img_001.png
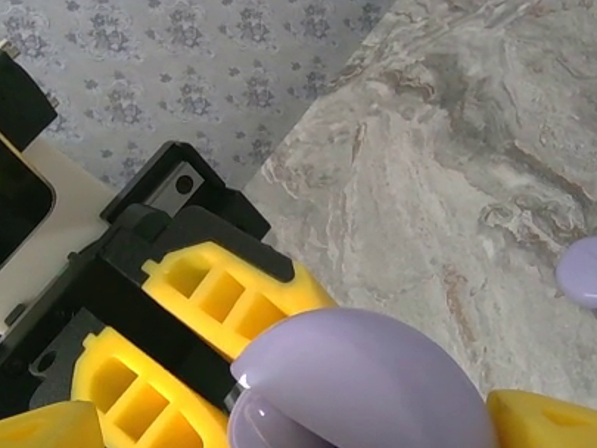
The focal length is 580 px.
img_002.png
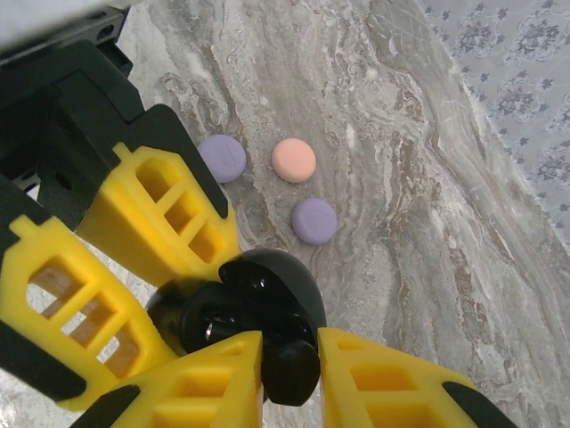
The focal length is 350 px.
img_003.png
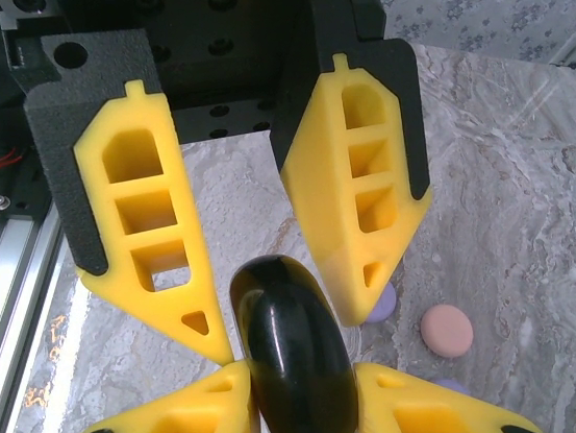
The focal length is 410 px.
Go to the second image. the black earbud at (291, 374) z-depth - 84 millimeters
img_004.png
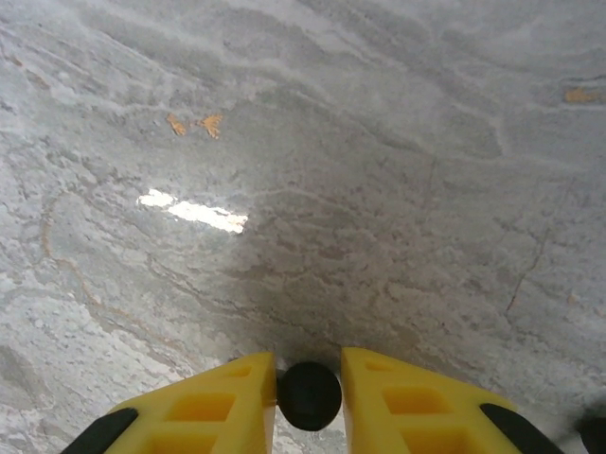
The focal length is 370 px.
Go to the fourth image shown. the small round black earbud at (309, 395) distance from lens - 84 millimeters
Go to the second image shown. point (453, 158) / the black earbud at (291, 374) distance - 480 millimeters
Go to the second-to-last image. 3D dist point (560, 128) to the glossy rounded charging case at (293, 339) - 645 millimeters
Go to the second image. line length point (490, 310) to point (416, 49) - 385 millimeters
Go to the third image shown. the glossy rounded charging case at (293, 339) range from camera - 78 millimeters
